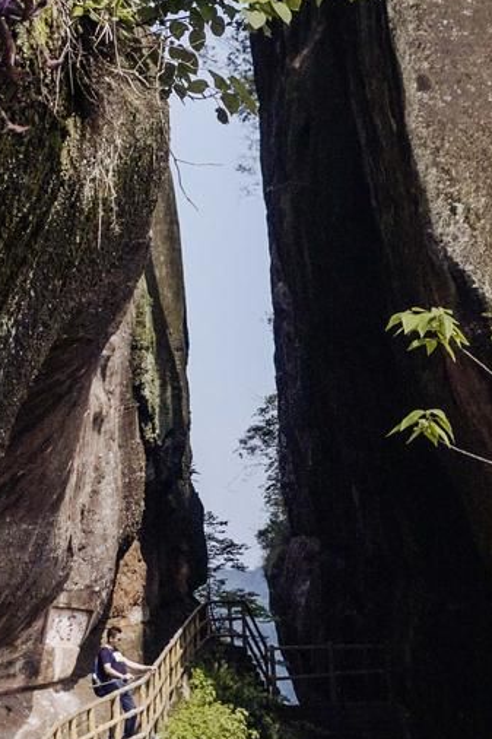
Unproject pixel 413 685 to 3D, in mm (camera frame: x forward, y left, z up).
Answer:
(19446, -2622, -4920)

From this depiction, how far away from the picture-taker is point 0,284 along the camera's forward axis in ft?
19.9

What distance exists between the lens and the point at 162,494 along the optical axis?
2164cm

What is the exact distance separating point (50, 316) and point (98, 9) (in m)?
2.19

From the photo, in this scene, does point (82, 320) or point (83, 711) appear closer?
point (82, 320)

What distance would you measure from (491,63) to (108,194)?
32.1ft

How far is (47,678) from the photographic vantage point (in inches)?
606

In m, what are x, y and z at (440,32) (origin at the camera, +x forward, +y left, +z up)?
(15.92, -2.54, 4.40)

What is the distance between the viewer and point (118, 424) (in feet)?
55.9

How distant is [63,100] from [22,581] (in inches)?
305

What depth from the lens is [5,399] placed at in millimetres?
7218

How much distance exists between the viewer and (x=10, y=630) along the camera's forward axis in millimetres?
13995

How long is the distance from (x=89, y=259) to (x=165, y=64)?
1.38 metres

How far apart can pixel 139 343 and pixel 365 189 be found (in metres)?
4.62

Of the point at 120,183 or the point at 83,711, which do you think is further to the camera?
the point at 83,711

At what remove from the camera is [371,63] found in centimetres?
1690

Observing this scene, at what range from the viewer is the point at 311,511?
2319cm

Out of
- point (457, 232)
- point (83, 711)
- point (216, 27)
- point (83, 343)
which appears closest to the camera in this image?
point (216, 27)

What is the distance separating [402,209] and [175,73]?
9344mm

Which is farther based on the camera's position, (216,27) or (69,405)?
(69,405)

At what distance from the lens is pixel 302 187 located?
21.2 metres

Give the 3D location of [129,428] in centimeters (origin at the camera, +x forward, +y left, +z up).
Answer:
(1855, 174, -88)

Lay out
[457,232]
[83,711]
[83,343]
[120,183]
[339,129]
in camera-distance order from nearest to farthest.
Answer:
[120,183] → [83,343] → [83,711] → [457,232] → [339,129]
